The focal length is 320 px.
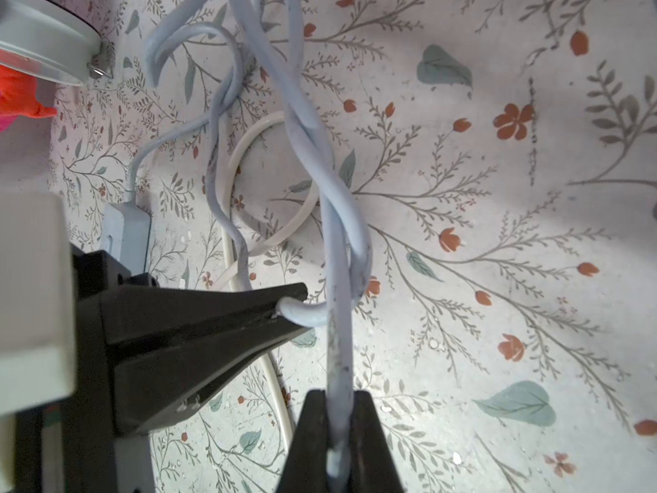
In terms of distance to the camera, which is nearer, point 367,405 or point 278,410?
point 367,405

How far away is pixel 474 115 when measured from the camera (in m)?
0.156

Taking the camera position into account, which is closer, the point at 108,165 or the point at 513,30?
the point at 513,30

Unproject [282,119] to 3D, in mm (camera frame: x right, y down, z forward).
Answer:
(-33, -86, 228)

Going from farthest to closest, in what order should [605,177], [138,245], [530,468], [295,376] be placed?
[138,245] → [295,376] → [530,468] → [605,177]

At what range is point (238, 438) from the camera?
27.8 centimetres

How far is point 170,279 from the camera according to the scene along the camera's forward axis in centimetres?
32.7

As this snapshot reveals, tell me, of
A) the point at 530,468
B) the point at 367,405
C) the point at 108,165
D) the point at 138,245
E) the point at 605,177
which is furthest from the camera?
the point at 108,165

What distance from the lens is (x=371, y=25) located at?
0.185 metres

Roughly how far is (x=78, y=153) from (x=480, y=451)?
1.795ft

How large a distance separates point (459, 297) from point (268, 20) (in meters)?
0.224

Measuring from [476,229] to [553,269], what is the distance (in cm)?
3.7

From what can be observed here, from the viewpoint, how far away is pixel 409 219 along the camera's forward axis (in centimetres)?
18.0

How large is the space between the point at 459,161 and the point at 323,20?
0.420 ft

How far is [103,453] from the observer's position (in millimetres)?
99

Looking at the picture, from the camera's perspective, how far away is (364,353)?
203 mm

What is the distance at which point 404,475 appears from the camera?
193 millimetres

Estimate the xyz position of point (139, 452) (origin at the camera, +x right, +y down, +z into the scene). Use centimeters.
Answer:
(-6.3, 6.4, 11.2)

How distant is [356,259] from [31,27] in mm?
416

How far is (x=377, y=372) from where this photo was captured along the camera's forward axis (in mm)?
198

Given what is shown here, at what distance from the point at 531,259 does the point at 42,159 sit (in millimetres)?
693

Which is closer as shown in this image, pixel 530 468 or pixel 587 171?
pixel 587 171

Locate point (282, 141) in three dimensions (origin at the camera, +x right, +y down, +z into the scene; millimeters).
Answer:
(-34, -72, 231)
